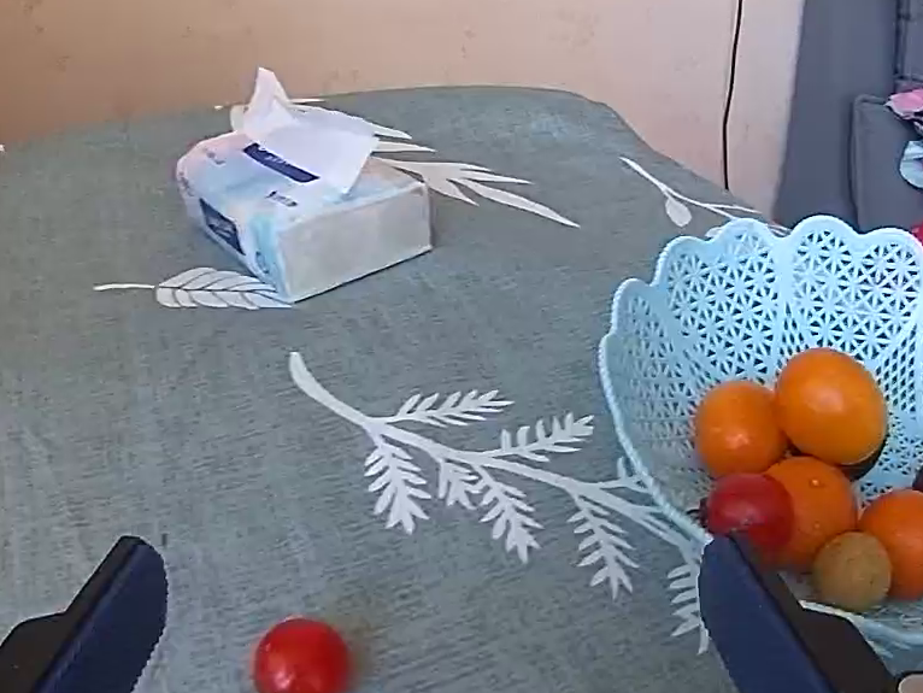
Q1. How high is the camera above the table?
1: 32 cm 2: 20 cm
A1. 2: 20 cm

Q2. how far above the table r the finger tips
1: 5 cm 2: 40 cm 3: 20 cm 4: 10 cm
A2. 4: 10 cm

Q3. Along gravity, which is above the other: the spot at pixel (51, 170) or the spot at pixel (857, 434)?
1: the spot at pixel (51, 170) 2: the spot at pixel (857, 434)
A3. 2: the spot at pixel (857, 434)

